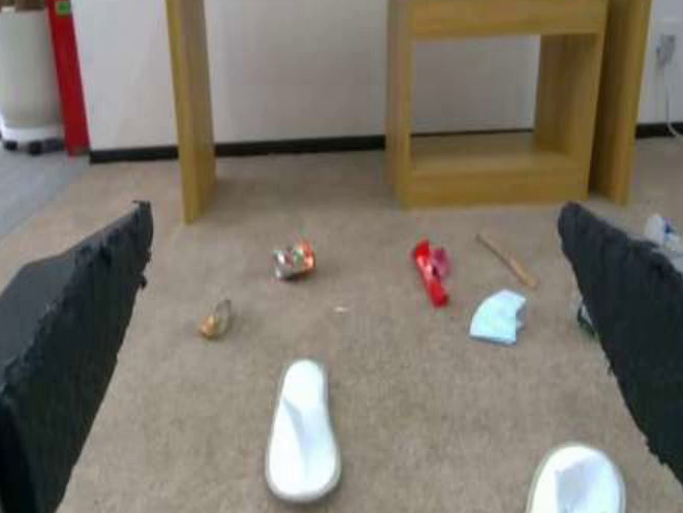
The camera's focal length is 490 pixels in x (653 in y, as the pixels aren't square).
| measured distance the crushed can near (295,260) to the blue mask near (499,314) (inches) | 19 |
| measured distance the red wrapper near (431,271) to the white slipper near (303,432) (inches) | 21 |
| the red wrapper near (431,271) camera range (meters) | 1.16 |
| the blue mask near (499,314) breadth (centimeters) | 9 |
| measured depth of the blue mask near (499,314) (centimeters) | 99 |
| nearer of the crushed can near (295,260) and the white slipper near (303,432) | white slipper |
